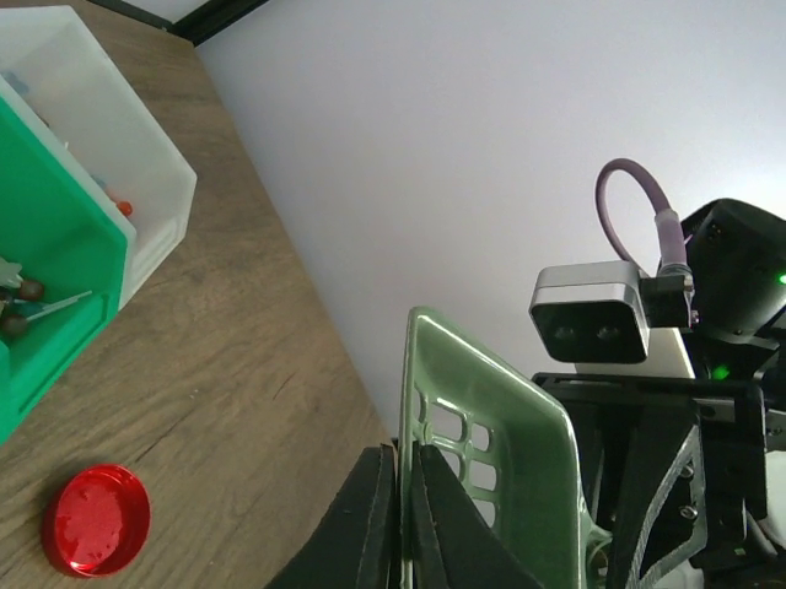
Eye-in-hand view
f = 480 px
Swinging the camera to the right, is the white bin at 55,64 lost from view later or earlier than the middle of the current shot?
earlier
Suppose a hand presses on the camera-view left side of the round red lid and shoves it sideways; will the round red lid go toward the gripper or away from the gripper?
toward the gripper
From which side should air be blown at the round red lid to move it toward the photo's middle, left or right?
left
